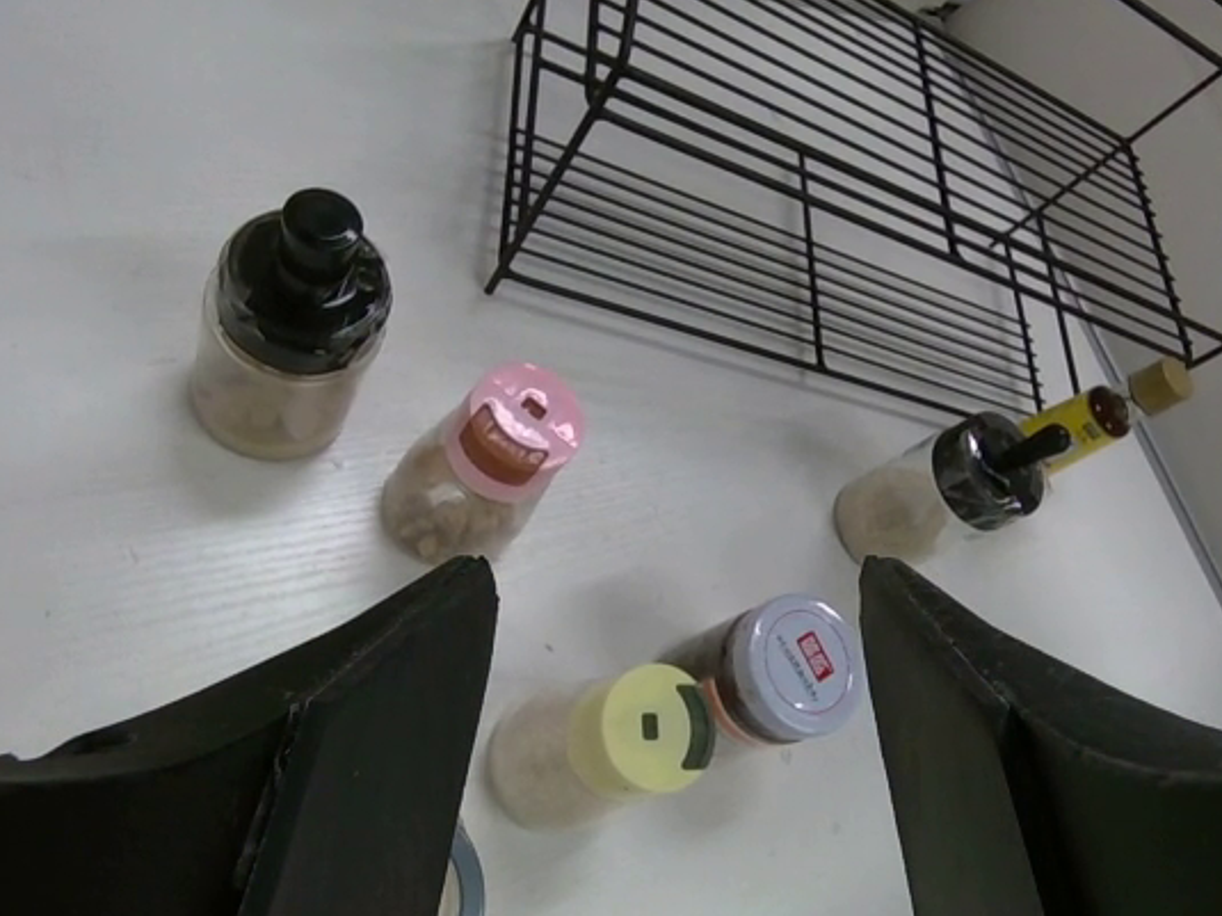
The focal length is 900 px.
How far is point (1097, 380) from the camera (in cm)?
77.4
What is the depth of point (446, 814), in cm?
12.3
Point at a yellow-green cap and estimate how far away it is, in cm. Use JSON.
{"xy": [640, 738], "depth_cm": 32.1}
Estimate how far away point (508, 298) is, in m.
0.488
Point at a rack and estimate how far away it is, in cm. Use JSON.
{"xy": [761, 161], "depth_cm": 64.5}
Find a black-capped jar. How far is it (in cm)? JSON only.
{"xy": [300, 298], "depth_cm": 30.9}
